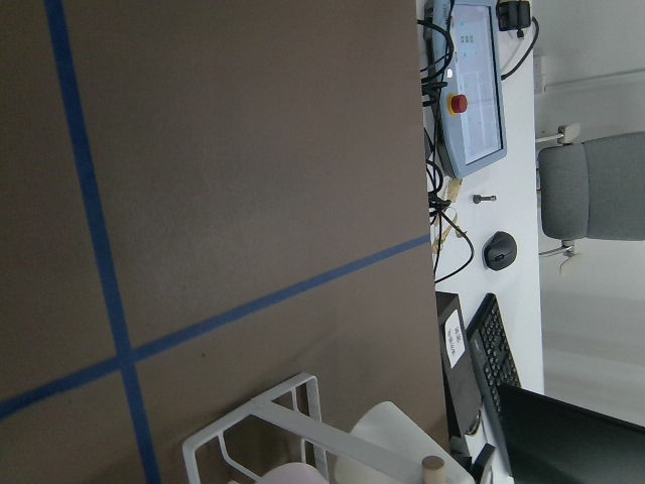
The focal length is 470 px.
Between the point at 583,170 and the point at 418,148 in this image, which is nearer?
the point at 418,148

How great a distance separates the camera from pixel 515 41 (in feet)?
3.290

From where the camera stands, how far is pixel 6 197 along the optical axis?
256mm

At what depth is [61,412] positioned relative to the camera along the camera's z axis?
0.927 feet

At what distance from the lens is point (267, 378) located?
403mm

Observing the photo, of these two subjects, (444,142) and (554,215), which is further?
(554,215)

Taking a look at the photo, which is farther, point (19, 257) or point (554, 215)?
point (554, 215)

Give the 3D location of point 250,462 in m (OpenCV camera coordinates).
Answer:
(-0.061, 0.186, 0.390)

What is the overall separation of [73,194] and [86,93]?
6.2 centimetres

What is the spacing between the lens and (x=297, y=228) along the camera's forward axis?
421 millimetres

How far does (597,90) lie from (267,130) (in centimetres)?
219.9

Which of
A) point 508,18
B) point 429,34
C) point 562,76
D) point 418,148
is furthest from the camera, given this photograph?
point 562,76

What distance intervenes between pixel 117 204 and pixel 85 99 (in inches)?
2.60

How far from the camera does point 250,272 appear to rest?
15.10 inches

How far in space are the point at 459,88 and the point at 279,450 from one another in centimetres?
63.1

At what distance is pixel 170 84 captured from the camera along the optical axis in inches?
12.76

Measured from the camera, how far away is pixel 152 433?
32.7cm

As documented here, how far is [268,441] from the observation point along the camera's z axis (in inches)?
15.93

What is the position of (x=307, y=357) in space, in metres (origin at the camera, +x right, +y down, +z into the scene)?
(-0.015, 0.110, 0.439)

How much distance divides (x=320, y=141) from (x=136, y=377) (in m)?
0.254

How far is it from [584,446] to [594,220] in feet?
5.301

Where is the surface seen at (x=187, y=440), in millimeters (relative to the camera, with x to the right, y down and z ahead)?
(-101, 149, 347)

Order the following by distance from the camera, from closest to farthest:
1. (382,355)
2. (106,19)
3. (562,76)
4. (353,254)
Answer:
(106,19) → (353,254) → (382,355) → (562,76)
